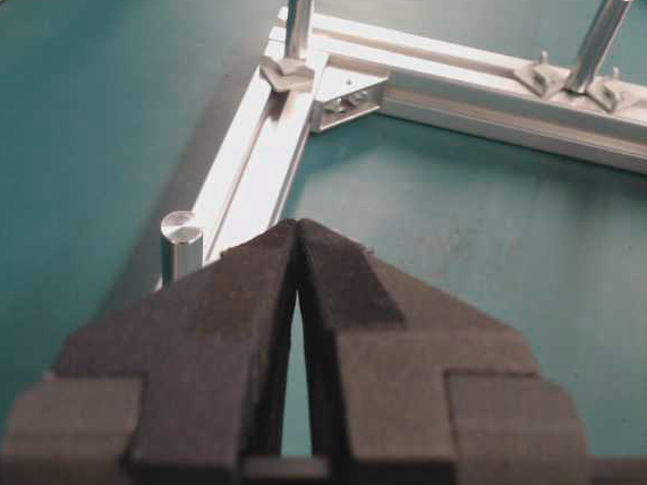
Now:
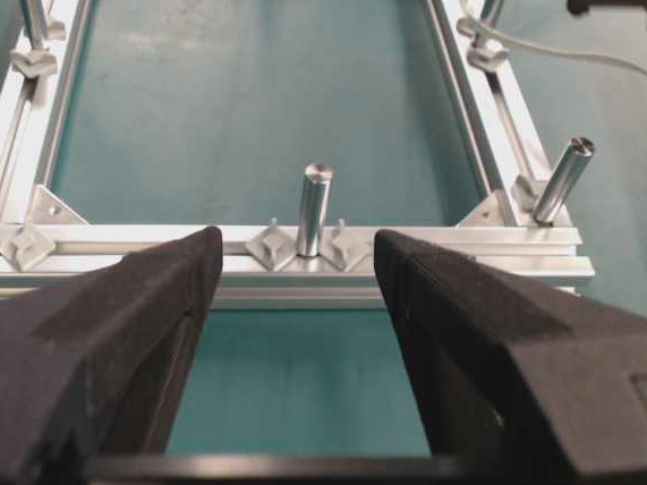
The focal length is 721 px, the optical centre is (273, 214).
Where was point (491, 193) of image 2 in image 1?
out of view
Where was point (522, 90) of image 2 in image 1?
out of view
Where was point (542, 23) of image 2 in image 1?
out of view
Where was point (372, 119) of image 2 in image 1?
out of view
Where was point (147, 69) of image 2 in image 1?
hidden
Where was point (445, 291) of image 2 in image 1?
on the gripper
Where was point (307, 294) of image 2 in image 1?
out of view
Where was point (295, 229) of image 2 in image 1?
out of view
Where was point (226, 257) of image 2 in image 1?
out of view
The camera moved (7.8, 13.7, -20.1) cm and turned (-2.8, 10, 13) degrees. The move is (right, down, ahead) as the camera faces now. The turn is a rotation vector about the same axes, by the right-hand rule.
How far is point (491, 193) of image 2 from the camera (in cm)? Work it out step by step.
In image 1: out of view, so can't triangulate
Estimated depth ≈ 39.8 cm
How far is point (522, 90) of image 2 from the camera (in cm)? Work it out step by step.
In image 1: out of view, so can't triangulate
Estimated depth ≈ 48.4 cm
